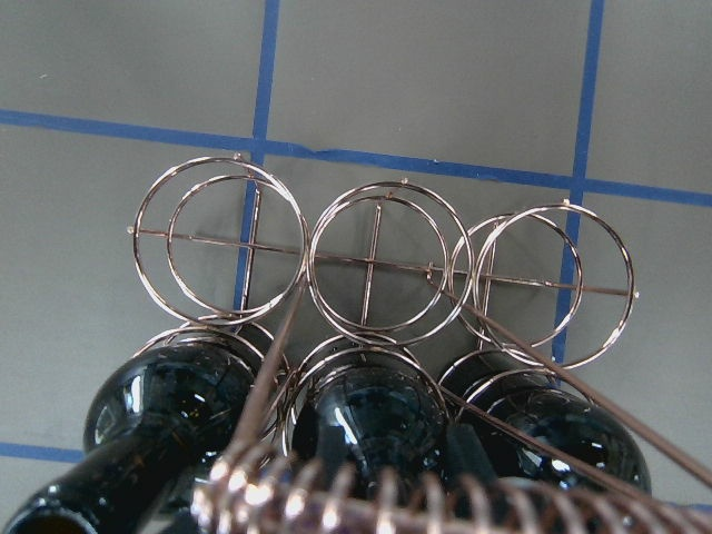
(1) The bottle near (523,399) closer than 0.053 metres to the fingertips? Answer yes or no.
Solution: No.
